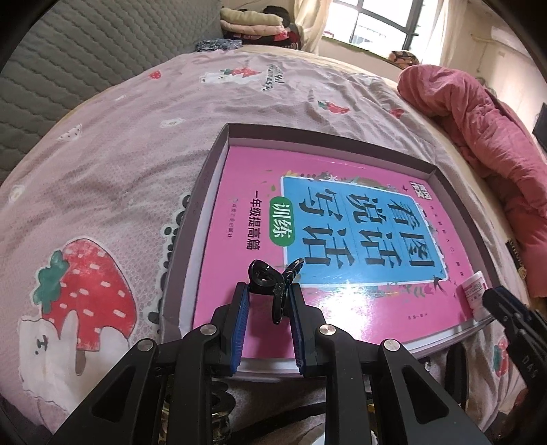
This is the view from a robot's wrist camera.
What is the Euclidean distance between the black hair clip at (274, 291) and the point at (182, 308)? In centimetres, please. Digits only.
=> 5.3
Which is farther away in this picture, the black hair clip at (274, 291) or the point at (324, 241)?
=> point at (324, 241)
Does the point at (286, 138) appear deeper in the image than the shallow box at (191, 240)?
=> yep
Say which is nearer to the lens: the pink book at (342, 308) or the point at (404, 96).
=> pink book at (342, 308)
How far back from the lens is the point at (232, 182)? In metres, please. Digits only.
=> 0.187
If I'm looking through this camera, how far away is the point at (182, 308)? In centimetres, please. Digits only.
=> 10.6
